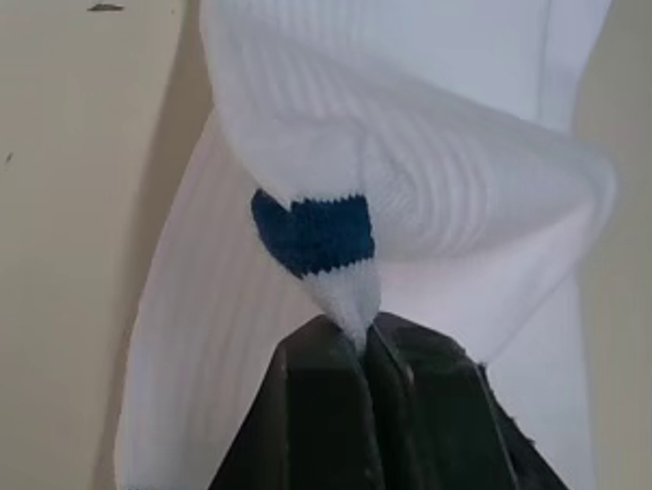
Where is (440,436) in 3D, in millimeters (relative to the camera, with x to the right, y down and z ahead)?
(9, 15, 69)

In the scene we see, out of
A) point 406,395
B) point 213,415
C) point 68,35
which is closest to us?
point 406,395

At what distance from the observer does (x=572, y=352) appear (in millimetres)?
151

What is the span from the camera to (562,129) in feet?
0.590

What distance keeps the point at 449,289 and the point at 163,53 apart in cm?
9.3

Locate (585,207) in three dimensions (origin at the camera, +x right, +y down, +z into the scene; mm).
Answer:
(41, -6, 137)

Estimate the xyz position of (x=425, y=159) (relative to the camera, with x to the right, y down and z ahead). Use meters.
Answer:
(0.013, -0.011, 0.115)

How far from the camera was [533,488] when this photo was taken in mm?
67

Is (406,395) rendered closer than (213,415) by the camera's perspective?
Yes

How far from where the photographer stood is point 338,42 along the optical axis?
0.526ft

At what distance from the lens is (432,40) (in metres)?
0.171

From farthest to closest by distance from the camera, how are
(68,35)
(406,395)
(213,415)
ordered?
(68,35), (213,415), (406,395)

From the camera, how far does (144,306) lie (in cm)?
14.0

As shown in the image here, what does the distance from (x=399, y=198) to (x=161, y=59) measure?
0.291ft

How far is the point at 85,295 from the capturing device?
0.472 ft

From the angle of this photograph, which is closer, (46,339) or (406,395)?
(406,395)

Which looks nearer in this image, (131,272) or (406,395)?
(406,395)

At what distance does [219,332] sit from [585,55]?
0.373 feet

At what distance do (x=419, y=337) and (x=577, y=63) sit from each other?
127 mm

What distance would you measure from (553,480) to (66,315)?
0.096 meters

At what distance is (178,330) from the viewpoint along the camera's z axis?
0.438 feet

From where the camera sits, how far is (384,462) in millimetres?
70

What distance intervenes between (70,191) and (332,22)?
5.9cm
